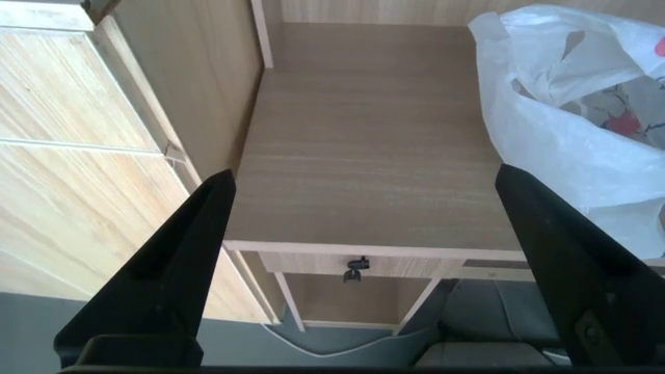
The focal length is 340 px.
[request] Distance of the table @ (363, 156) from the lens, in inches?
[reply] Seen from the camera, the table @ (363, 156) lies at a depth of 19.1 inches.
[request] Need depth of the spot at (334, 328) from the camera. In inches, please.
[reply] The spot at (334, 328) sits 40.3 inches from the camera.
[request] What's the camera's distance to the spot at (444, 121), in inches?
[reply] The spot at (444, 121) appears at a camera distance of 20.7 inches.
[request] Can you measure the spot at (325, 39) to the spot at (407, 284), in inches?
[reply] Measured in 3D, the distance from the spot at (325, 39) to the spot at (407, 284) is 22.2 inches.
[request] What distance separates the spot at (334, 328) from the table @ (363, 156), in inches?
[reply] Measured point to point, the spot at (334, 328) and the table @ (363, 156) are 27.7 inches apart.
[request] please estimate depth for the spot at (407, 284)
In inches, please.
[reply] The range from the camera to the spot at (407, 284) is 32.2 inches.
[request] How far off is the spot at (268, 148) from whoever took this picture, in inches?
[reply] From the viewpoint of this photo, the spot at (268, 148) is 19.4 inches away.
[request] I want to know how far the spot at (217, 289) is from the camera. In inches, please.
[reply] From where the picture was taken, the spot at (217, 289) is about 28.9 inches away.
